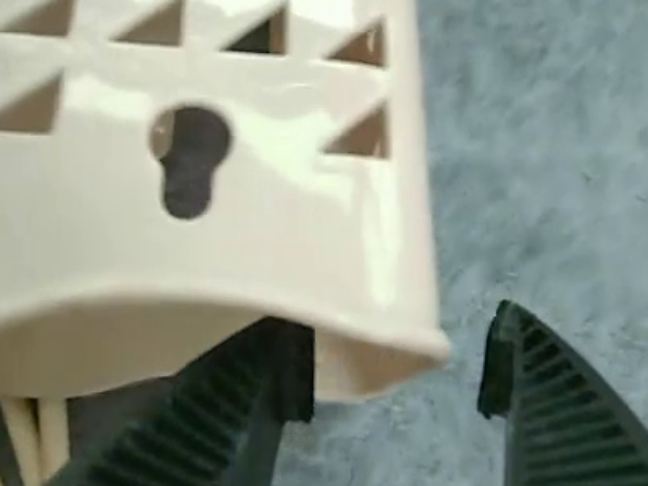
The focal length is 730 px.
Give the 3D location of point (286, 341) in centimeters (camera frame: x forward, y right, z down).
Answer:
(12.1, -0.6, 1.6)

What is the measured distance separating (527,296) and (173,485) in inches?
4.66

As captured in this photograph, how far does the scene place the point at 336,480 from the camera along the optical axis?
6.64 inches

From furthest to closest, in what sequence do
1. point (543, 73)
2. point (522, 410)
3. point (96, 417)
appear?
point (543, 73) → point (96, 417) → point (522, 410)

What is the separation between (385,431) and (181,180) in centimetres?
7.7

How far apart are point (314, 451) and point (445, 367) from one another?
37mm

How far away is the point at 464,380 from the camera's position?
178 millimetres

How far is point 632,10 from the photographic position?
0.21m

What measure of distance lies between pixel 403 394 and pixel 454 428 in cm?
1.4

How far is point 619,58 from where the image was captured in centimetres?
20.6

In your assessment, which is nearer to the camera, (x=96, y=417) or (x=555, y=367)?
(x=555, y=367)

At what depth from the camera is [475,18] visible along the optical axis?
20.4cm

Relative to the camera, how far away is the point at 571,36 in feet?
0.68

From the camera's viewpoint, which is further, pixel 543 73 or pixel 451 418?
pixel 543 73

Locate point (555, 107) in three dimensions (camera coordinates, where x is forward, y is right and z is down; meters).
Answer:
(0.199, 0.065, -0.038)

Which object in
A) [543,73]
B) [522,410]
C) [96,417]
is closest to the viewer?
[522,410]

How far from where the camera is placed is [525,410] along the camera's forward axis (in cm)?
10.2

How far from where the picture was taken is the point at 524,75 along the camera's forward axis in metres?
0.20

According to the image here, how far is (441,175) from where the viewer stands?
190 millimetres

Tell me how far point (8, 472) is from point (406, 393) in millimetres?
88

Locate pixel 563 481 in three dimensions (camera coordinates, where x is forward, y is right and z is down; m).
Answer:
(0.089, 0.029, 0.029)

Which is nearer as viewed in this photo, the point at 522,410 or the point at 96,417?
the point at 522,410

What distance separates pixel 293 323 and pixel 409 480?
0.07 meters
